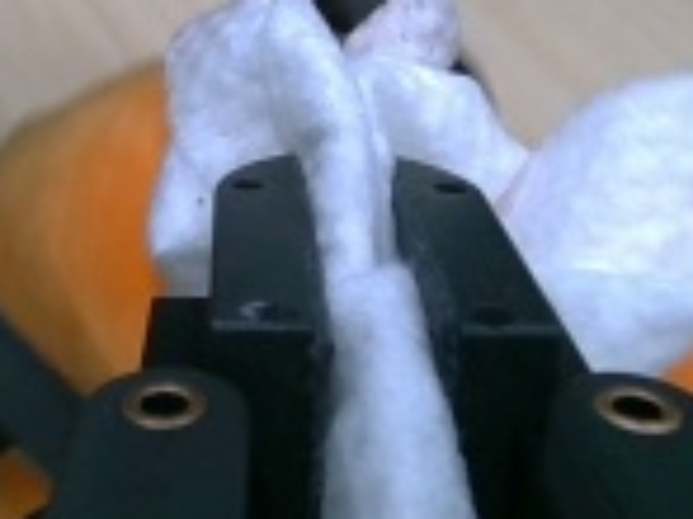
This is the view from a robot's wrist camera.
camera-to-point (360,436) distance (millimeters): 80
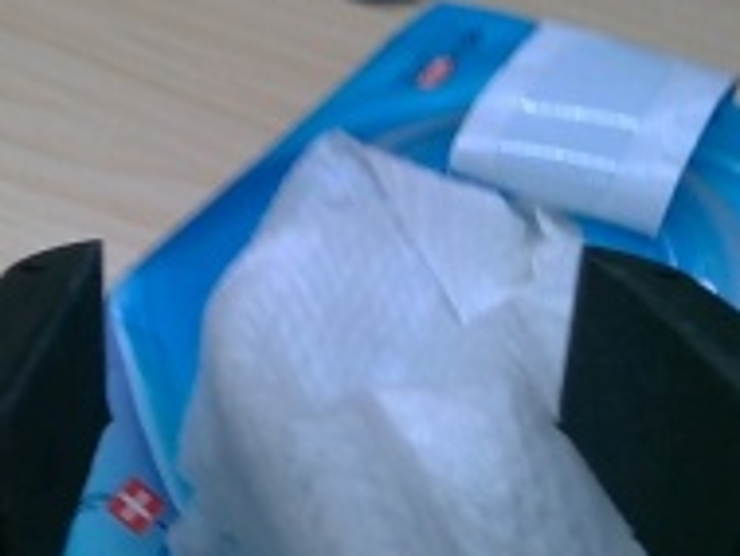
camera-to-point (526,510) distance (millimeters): 97
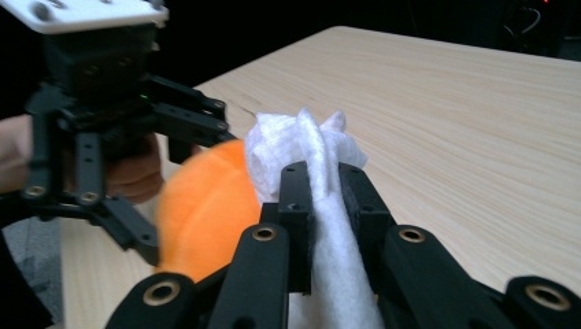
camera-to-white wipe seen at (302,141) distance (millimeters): 115
